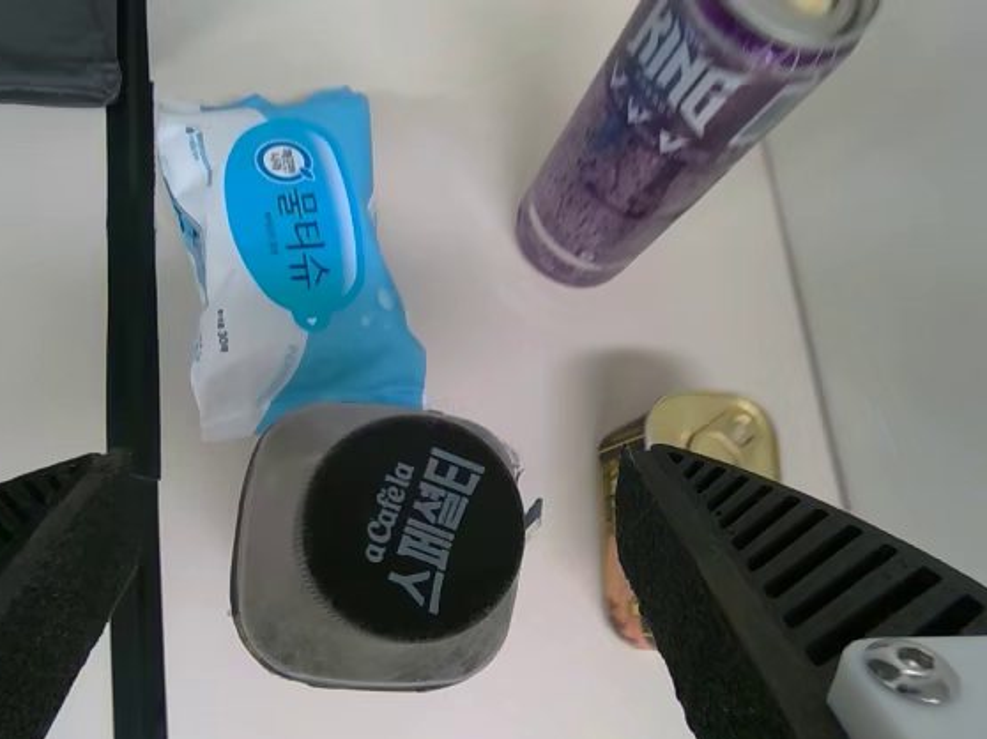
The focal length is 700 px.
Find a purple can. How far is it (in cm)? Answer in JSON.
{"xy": [703, 75], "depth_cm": 19.3}
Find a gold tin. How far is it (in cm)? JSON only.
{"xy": [727, 428], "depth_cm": 26.9}
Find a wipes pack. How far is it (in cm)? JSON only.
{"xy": [303, 326], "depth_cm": 23.9}
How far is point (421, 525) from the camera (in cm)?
11.6
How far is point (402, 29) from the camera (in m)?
0.337
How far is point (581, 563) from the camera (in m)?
0.295
